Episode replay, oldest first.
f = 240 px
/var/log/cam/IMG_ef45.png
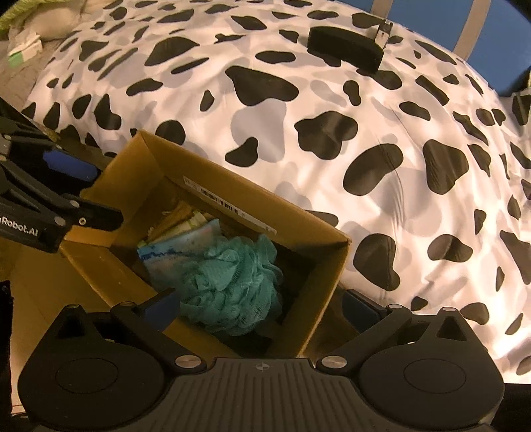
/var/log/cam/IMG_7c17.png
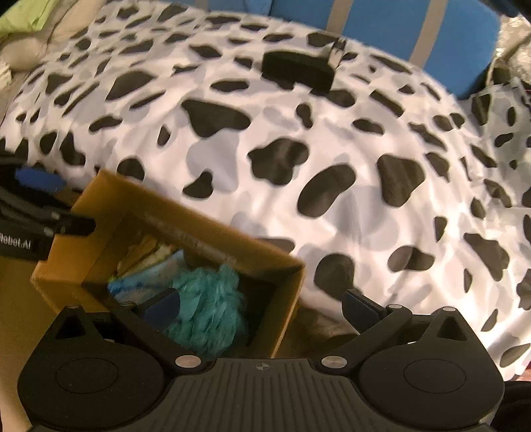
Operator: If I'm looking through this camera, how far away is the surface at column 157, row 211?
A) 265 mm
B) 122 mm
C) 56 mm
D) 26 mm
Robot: A) 265 mm
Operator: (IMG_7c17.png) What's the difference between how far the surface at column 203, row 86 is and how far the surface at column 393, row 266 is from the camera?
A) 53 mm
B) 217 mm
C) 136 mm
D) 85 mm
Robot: D) 85 mm
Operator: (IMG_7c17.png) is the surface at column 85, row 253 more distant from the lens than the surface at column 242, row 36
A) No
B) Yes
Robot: A) No
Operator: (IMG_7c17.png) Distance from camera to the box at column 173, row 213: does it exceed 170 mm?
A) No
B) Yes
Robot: B) Yes
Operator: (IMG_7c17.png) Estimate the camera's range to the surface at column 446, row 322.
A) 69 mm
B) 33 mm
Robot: A) 69 mm
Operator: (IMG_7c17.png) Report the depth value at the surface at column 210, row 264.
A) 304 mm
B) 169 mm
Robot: A) 304 mm
